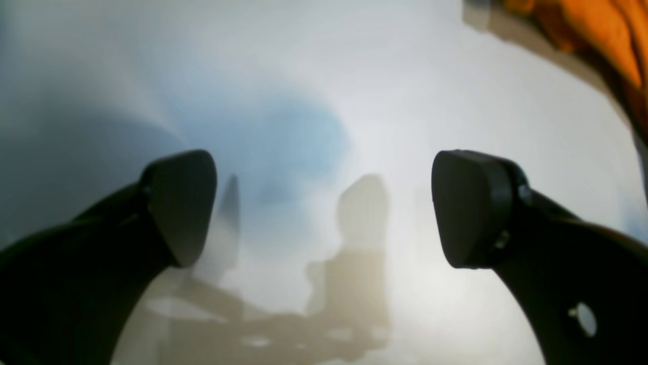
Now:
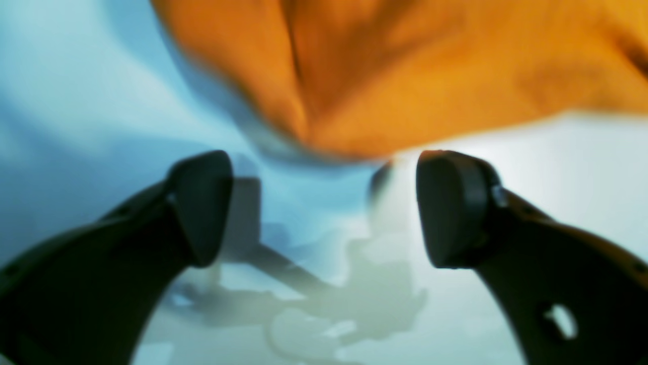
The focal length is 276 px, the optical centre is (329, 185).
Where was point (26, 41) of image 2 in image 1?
[276, 81]
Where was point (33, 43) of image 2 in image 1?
[280, 84]
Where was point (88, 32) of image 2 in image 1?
[321, 92]
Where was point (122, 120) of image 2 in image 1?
[316, 154]
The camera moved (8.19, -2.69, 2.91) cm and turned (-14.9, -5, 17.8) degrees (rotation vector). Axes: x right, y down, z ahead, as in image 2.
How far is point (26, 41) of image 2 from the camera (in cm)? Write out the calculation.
Same point in image 1: (276, 81)
Lens distortion: too large to triangulate
Depth by eye: about 10.6 cm
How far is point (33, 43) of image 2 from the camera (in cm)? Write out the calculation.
Same point in image 1: (280, 84)
Lens distortion: too large to triangulate
Depth by eye: about 10.6 cm
